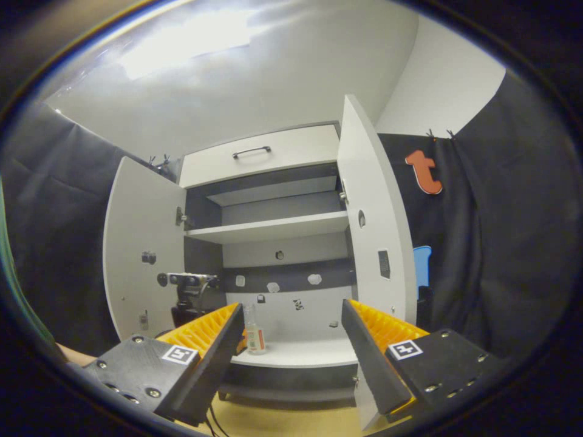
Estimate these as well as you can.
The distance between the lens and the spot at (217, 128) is 2.06 m.
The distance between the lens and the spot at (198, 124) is 1.91 m.
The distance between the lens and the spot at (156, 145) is 2.01 m.
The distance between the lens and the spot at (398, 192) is 0.19 m.
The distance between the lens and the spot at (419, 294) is 0.66 m.
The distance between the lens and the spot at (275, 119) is 2.11 m.
